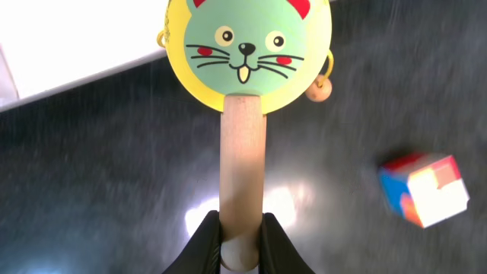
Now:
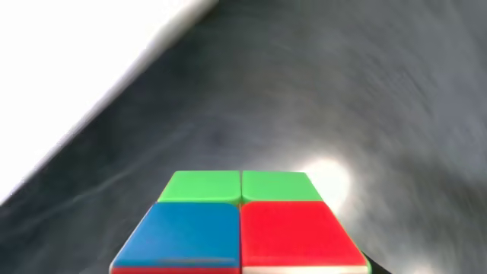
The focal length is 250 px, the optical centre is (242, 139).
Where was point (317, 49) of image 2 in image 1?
[462, 31]
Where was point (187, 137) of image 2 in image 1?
[344, 51]
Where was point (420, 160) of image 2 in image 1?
out of view
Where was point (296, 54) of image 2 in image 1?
[446, 28]
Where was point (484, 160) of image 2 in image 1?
out of view
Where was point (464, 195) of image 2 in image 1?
out of view
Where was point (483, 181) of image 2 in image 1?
out of view
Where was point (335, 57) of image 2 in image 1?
[471, 42]
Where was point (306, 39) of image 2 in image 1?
[457, 20]
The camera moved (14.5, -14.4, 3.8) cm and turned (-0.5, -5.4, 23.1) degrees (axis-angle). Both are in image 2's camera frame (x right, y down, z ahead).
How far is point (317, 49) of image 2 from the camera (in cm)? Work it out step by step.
In image 1: (462, 31)
Lens distortion: small
With the camera's turn undone = (462, 31) rotated by (0.5, 5.4, -23.1) degrees = (440, -70)
Shift in x = 440 - 317 = 123 px
Pixels from centre = 440 - 242 = 198 px
Depth = (focal length × move right - pixels from centre × move ahead) / shift = (250 × 14.5 - 198 × 3.8) / 123 = (3625 - 752.4) / 123 = 2872.6 / 123 = 23.4 cm
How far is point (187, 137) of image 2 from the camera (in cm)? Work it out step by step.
In image 1: (344, 51)
Lens distortion: small
With the camera's turn undone = (344, 51) rotated by (0.5, 5.4, -23.1) degrees = (327, 6)
Shift in x = 327 - 187 = 140 px
Pixels from centre = 327 - 242 = 85 px
Depth = (focal length × move right - pixels from centre × move ahead) / shift = (250 × 14.5 - 85 × 3.8) / 140 = (3625 - 323) / 140 = 3302 / 140 = 23.6 cm
